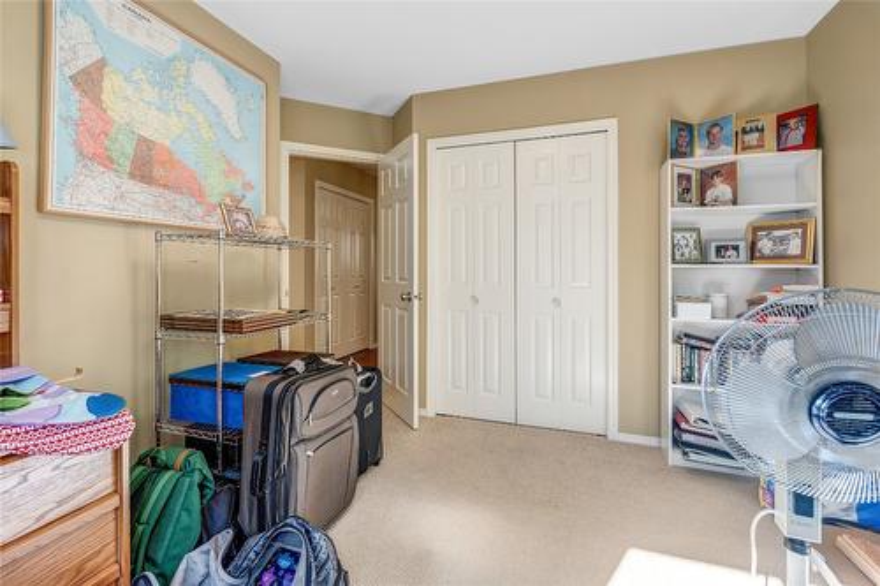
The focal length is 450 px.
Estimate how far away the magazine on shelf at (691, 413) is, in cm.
239.4
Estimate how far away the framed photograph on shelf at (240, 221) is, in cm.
200.2
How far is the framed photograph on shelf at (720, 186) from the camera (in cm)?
239.8
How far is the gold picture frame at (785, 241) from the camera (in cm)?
225.6
